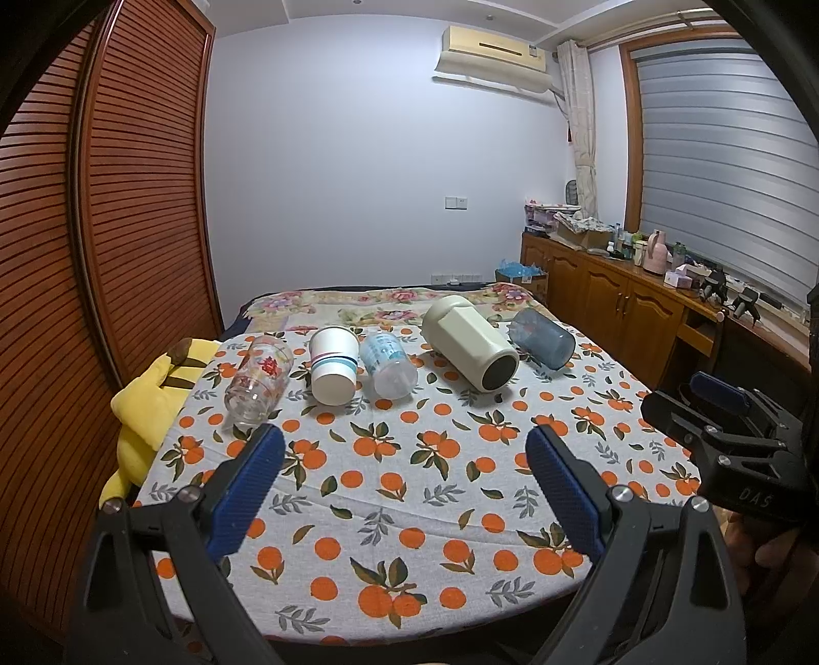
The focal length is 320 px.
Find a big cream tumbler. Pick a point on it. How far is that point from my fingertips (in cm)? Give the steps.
Where the fingertips would meet: at (406, 422), depth ≈ 13.1 cm
Big cream tumbler: at (470, 349), depth ≈ 38.5 cm
Forward = object depth - fingertip depth = 38.5 - 13.1 = 25.4 cm
Right of the fingertips ≈ 7.9 cm
Down from the fingertips ≈ -2.4 cm
Distance = √(forward² + right² + down²) = √(25.4² + 7.9² + (-2.4)²) = 26.7 cm
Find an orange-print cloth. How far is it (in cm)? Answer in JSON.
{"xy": [389, 461], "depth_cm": 29.4}
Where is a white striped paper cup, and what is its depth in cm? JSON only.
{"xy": [334, 364], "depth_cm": 35.2}
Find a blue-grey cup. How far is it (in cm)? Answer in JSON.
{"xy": [543, 338], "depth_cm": 44.5}
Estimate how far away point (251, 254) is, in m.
2.04
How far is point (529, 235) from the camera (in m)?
2.26
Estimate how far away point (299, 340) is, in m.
0.51
